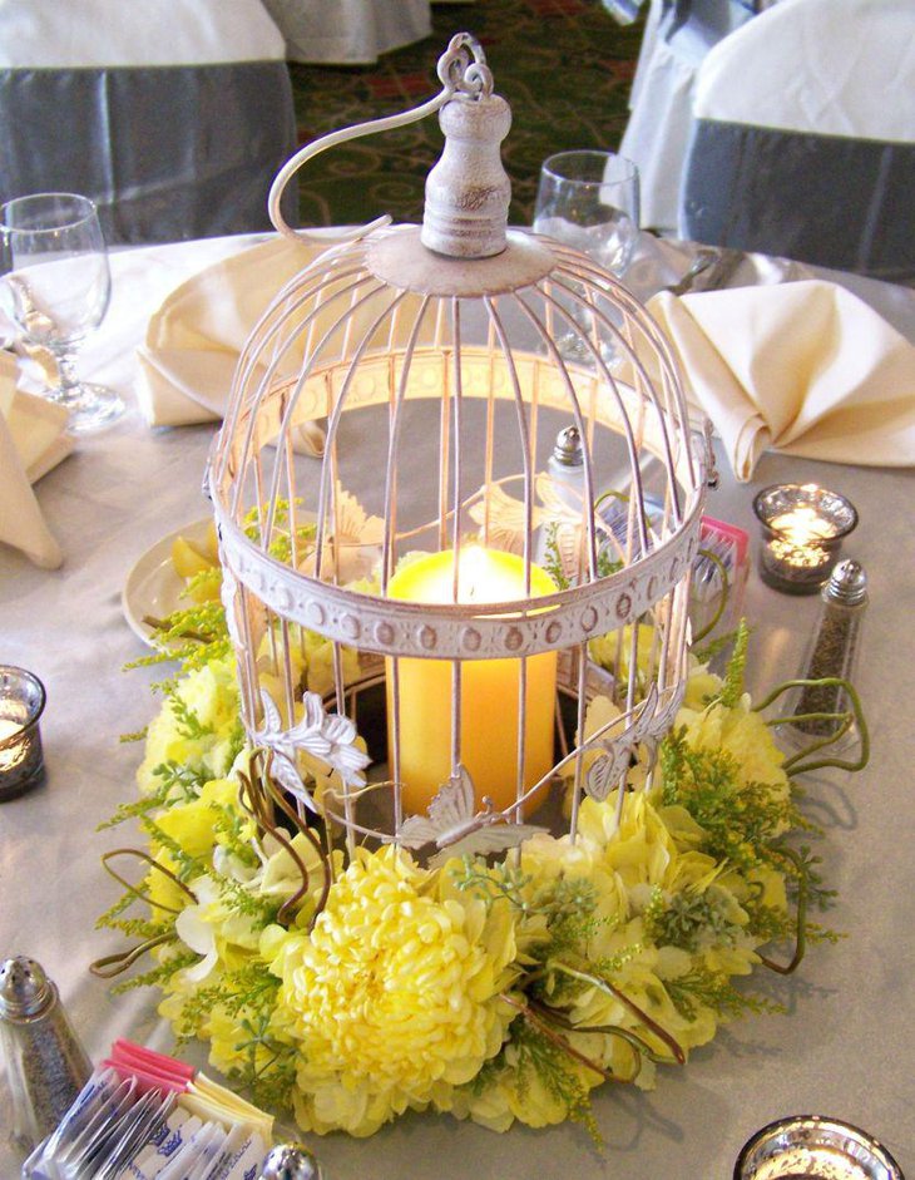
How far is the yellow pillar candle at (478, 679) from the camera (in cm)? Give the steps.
Endpoints: (477, 545), (477, 802)
Physical size ≈ 15.3 cm
Apparent size = 802 - 545 = 257 px
Focal length ≈ 1210 px
Distance from the camera = focal length * physical size / apparent size = 1210 * 15.3 / 257 = 72.0 cm
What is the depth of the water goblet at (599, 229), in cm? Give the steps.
Endpoints: (590, 150), (579, 362)
Physical size ≈ 21.1 cm
Apparent size = sqrt((590 - 579)^2 + (362 - 150)^2) = 212 px
Distance from the camera = focal length * physical size / apparent size = 1210 * 21.1 / 212 = 120.4 cm
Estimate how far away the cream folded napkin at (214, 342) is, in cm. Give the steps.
Endpoints: (271, 238), (153, 427)
Physical size ≈ 21.0 cm
Apparent size = sqrt((271 - 153)^2 + (427 - 238)^2) = 223 px
Distance from the camera = focal length * physical size / apparent size = 1210 * 21.0 / 223 = 113.9 cm
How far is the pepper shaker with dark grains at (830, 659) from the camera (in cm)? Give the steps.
Endpoints: (856, 561), (813, 737)
Physical size ≈ 12.7 cm
Apparent size = sqrt((856 - 813)^2 + (737 - 561)^2) = 181 px
Distance from the camera = focal length * physical size / apparent size = 1210 * 12.7 / 181 = 84.9 cm
